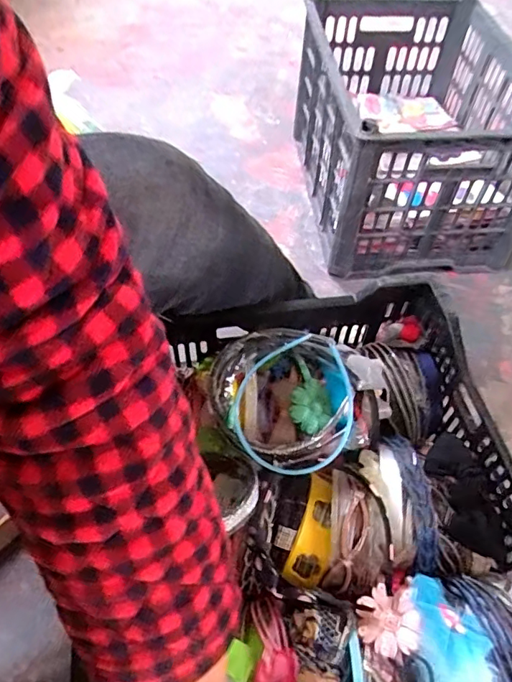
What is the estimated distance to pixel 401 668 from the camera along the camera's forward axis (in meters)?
0.394

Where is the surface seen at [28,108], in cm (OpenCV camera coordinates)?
(-7.8, -8.0, 18.1)

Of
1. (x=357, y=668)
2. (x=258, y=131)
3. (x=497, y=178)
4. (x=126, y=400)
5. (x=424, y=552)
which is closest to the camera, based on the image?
(x=126, y=400)

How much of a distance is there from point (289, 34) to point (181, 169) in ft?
4.721

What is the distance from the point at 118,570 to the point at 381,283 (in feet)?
1.388

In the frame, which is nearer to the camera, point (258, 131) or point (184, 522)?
point (184, 522)

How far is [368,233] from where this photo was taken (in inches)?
33.84

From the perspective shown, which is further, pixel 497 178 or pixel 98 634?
pixel 497 178

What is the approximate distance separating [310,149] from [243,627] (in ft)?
3.083

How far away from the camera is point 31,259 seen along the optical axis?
18.7 cm

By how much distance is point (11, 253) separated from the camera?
0.589 feet

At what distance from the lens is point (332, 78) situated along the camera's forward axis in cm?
87.9

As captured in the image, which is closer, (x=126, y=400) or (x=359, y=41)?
(x=126, y=400)

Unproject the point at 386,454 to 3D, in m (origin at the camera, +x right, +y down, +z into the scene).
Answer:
(0.137, 0.119, 0.517)

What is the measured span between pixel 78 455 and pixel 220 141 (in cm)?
116.1

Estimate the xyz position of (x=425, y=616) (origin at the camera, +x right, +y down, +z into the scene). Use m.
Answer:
(0.142, 0.231, 0.405)

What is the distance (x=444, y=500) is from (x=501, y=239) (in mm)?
554

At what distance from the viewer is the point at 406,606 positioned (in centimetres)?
42.0

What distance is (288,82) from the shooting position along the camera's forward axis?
1394 millimetres

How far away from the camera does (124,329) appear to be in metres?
0.222

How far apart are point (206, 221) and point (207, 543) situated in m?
0.243

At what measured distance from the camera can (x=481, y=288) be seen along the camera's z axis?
0.896 m

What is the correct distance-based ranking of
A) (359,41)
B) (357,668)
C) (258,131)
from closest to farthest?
(357,668), (359,41), (258,131)
